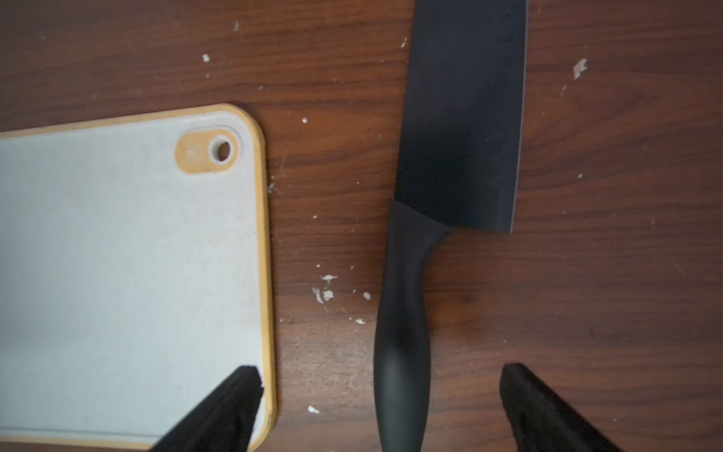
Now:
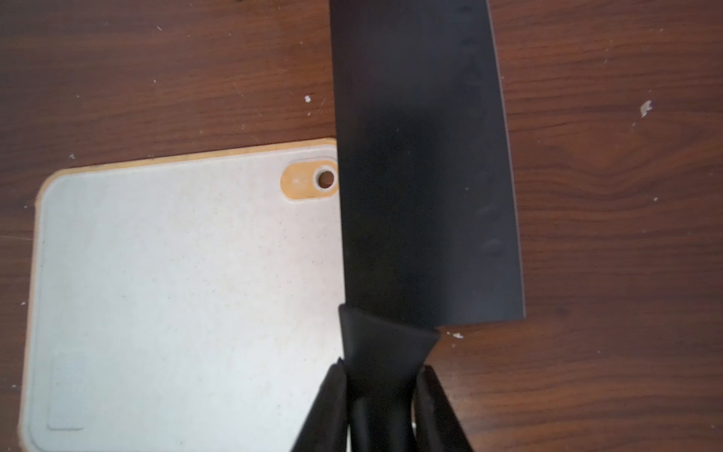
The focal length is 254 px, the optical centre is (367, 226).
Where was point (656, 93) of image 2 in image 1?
[593, 50]
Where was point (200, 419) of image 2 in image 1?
[104, 398]
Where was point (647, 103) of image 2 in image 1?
[582, 62]
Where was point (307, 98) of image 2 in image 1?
[206, 57]
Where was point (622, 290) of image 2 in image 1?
[532, 276]
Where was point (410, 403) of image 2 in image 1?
on the gripper
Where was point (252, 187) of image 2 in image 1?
[148, 160]
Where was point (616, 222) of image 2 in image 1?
[532, 201]
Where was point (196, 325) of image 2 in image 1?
[96, 306]
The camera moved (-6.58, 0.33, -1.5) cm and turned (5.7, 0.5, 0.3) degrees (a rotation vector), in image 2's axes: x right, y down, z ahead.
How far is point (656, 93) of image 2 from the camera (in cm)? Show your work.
Same point in image 1: (593, 50)
Lens distortion: small, but non-square pixels can throw off triangulation
Estimated depth ≈ 16.8 cm
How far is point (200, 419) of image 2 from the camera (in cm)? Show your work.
Same point in image 1: (104, 398)
Lens distortion: small, but non-square pixels can throw off triangulation
Estimated depth ≈ 17.4 cm
